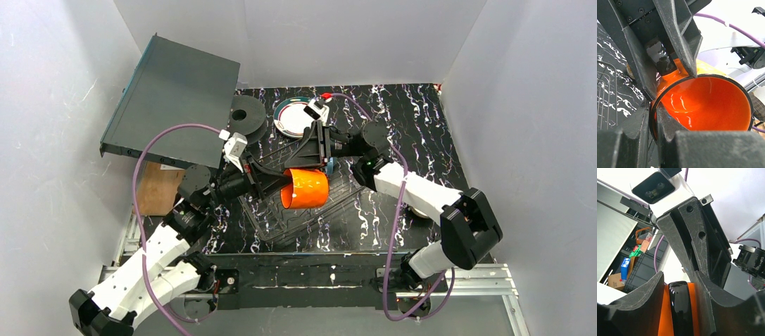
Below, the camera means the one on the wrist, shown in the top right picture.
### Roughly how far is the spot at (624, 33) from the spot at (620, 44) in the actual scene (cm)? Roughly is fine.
1 cm

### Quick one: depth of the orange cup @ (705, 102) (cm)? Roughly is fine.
18 cm

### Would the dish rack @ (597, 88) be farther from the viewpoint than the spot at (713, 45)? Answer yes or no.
yes

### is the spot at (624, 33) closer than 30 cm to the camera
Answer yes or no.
yes

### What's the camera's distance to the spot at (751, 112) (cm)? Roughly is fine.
14 cm

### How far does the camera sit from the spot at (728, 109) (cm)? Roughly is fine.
16 cm

